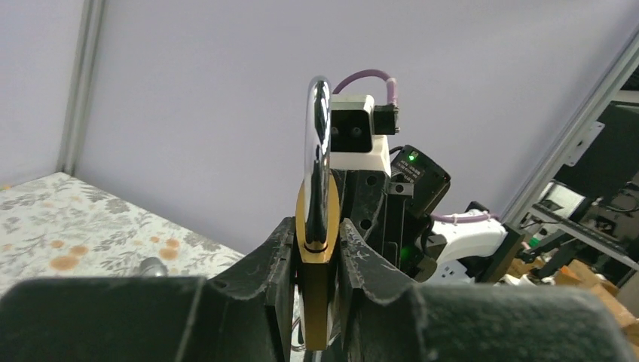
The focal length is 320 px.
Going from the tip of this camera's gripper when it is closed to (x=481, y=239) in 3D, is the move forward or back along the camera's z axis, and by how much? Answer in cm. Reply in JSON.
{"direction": "forward", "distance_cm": 31.0}

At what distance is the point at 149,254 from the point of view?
683 millimetres

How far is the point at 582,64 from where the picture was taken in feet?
2.106

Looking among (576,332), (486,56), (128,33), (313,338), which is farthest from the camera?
(128,33)

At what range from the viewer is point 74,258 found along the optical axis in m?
0.594

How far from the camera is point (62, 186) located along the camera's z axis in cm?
75.5

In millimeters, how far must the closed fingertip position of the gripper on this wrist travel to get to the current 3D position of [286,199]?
656

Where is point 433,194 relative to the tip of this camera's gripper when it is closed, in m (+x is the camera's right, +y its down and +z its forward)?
(0.111, -0.009, 0.163)

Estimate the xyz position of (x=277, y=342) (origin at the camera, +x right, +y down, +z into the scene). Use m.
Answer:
(-0.012, 0.042, 0.086)

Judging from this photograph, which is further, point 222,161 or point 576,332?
point 222,161

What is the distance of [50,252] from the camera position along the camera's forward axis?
58.3 centimetres

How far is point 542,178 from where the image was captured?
70.5cm

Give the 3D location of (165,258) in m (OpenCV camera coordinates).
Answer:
(-0.334, 0.158, 0.690)

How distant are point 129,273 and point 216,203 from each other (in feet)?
0.849

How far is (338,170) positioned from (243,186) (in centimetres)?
59.6

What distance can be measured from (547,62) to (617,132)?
0.961 feet

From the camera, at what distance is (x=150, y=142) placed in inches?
31.15

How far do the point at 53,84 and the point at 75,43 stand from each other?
0.337 feet

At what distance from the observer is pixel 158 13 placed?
0.699 m

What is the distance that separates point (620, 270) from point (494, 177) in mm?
4754

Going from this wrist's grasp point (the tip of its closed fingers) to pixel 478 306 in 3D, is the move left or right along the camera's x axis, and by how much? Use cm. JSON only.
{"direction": "right", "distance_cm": 1.8}

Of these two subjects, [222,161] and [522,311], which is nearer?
[522,311]

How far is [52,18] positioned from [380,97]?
2.199 ft

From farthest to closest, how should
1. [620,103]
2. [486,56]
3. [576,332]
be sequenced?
[620,103] → [486,56] → [576,332]

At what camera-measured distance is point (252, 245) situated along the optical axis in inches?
33.29

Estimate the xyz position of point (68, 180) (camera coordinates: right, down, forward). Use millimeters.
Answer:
(-619, -9, 784)

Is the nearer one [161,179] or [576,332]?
[576,332]
